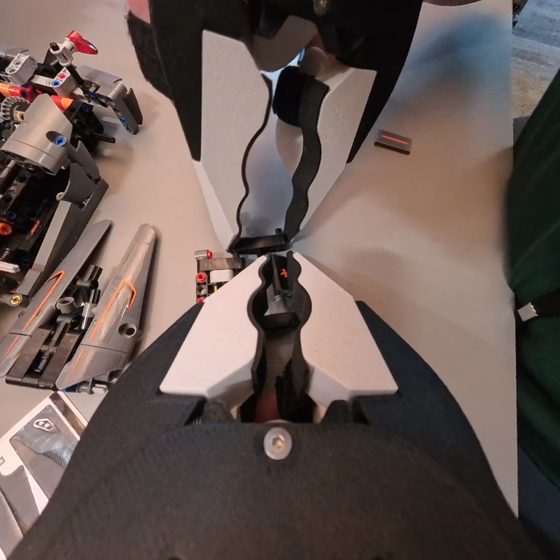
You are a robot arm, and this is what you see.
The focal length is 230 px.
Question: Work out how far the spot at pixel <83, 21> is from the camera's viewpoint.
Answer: 24.2 cm

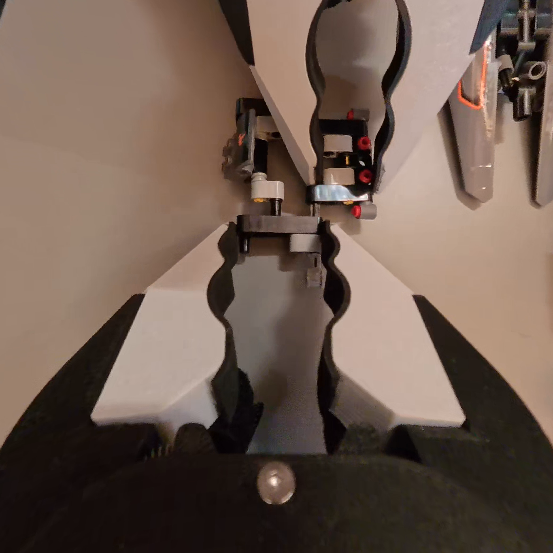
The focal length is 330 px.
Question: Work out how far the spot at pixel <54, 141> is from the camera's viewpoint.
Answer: 16.8 cm

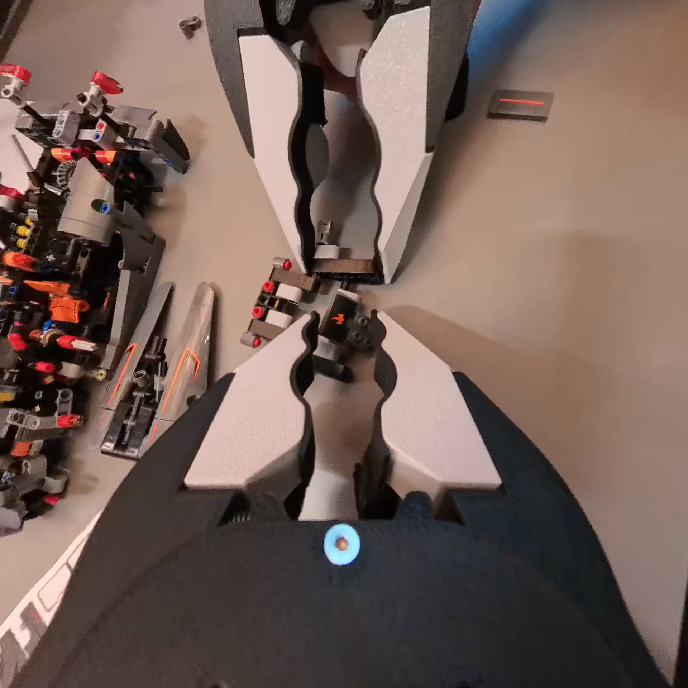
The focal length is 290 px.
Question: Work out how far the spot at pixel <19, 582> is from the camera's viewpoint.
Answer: 18.0 cm

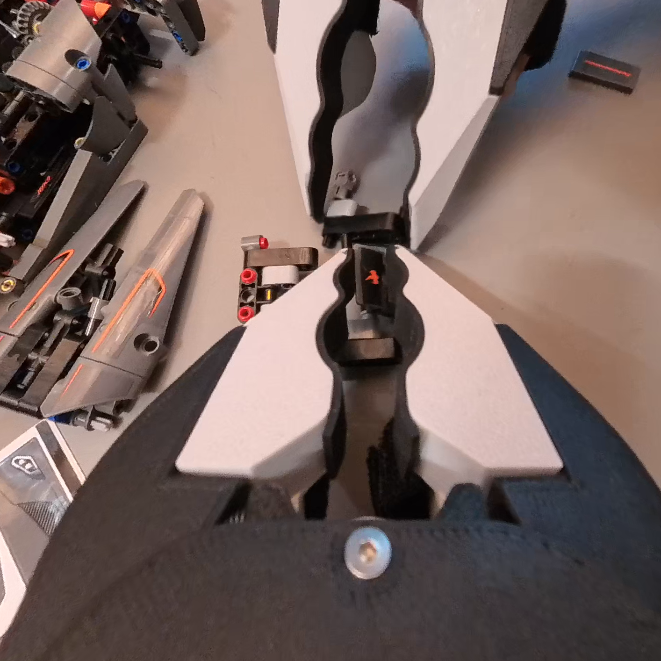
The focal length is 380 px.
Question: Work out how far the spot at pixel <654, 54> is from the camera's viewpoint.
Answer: 16.9 cm

